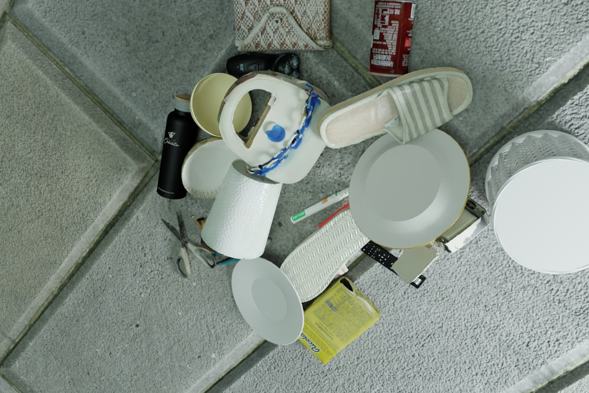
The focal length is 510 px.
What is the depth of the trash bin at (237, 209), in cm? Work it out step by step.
Edges: (261, 175), (225, 255)
Real size across the view ≈ 17.4 cm
Size in the image = √((261 - 225)² + (255 - 175)²) = 88 px
Depth = focal length × real size / size in the image = 510 × 17.4 / 88 = 100.8 cm
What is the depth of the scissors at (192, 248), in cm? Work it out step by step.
Edges: (163, 219), (187, 278)
Real size across the view ≈ 14.1 cm
Size in the image = √((187 - 163)² + (278 - 219)²) = 64 px
Depth = focal length × real size / size in the image = 510 × 14.1 / 64 = 112.4 cm
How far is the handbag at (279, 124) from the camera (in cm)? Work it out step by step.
Edges: (274, 72), (274, 181)
Real size across the view ≈ 19.7 cm
Size in the image = 181 - 72 = 109 px
Depth = focal length × real size / size in the image = 510 × 19.7 / 109 = 92.2 cm
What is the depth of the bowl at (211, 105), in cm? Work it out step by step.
Edges: (220, 72), (220, 137)
Real size across the view ≈ 12.3 cm
Size in the image = 137 - 72 = 65 px
Depth = focal length × real size / size in the image = 510 × 12.3 / 65 = 96.5 cm
